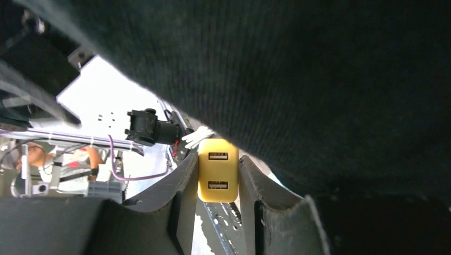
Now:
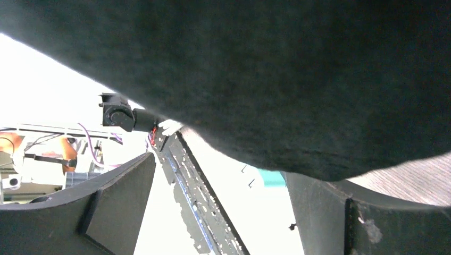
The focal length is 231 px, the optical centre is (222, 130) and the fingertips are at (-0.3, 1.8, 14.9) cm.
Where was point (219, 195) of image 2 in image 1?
[239, 209]
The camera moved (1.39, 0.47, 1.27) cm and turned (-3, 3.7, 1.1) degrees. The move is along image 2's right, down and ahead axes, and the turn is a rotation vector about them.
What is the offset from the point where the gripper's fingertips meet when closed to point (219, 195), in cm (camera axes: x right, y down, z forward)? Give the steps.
Match in image 1: (239, 209)
Lens distortion: small
Corrected for the turn = (239, 209) rotated by (3, -3.7, -1.1) degrees = (225, 195)
Disparity in x = 225 − 219 = 6 px, too small to triangulate
Depth ≈ 38.8 cm
Right of the camera = (x − centre x) × depth / focal length = (219 − 222) × 38.8 / 231 = -0.5 cm
Down from the camera = (y − centre y) × depth / focal length = (195 − 130) × 38.8 / 231 = 10.9 cm
Offset = (right, down, depth) − fingertips = (-0.5, 10.9, 38.8) − (-0.3, 1.8, 14.9) = (-0.2, 9.1, 23.9) cm
Between the fingers? no
